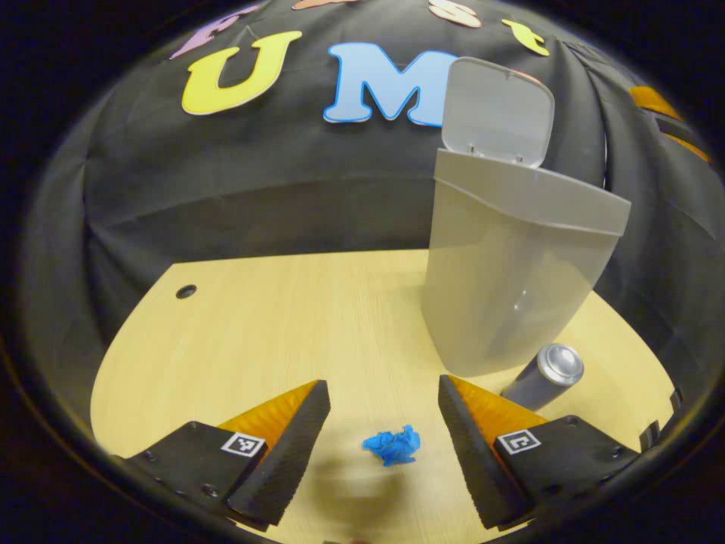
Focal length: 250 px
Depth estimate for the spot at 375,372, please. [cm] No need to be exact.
~31 cm
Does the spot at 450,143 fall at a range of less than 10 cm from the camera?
no
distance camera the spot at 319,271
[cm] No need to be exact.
~55 cm
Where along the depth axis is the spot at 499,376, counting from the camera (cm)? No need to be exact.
~28 cm
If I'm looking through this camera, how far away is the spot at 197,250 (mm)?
~619 mm
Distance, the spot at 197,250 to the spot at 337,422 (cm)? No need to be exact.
~67 cm
